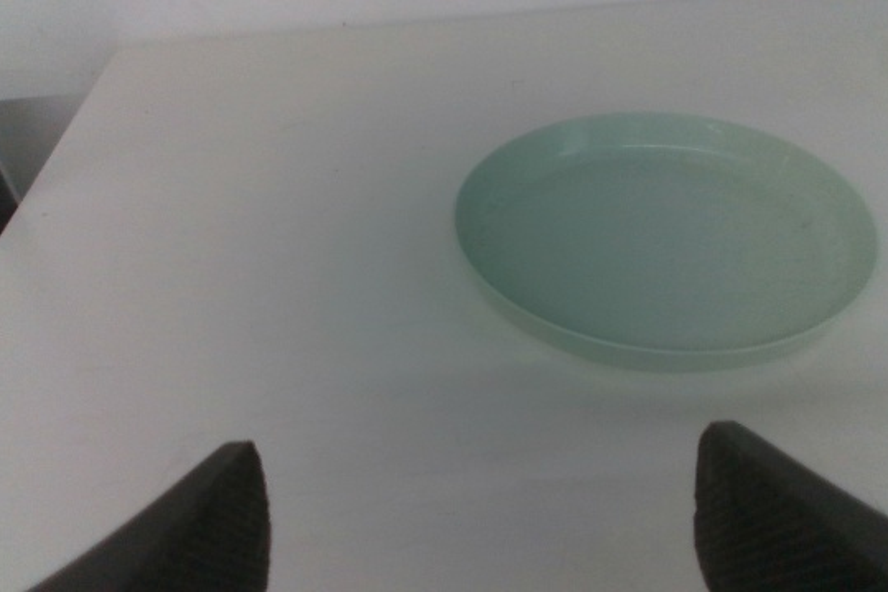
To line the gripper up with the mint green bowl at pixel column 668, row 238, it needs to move 3.8 in to the right.
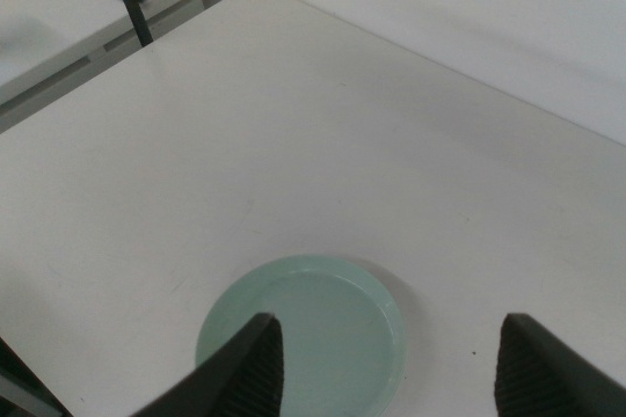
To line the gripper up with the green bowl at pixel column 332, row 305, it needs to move 1.6 in to the left.
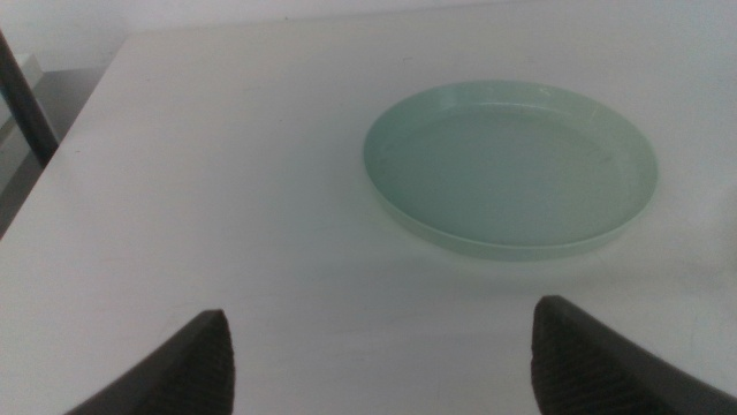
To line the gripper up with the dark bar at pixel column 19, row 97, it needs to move 10.1 in to the left.
